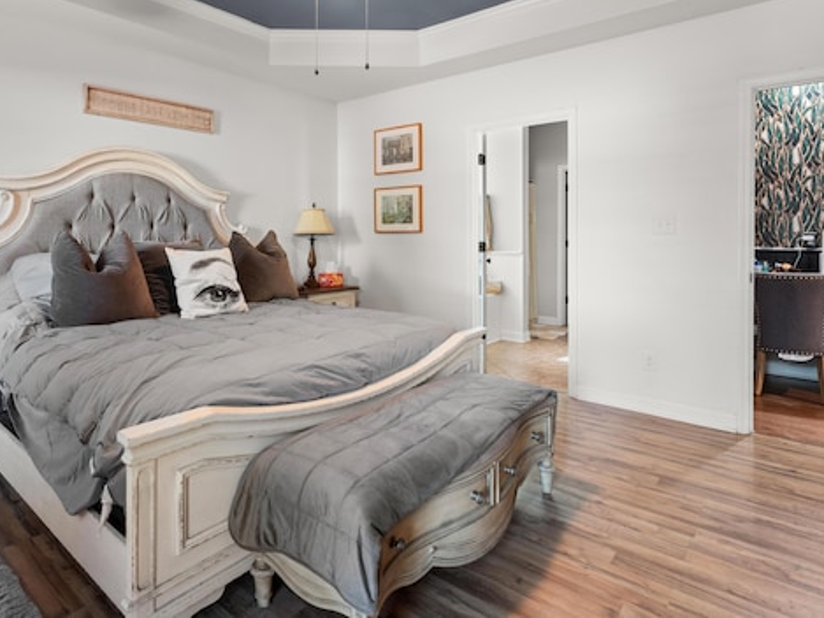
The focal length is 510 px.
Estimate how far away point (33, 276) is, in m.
2.649
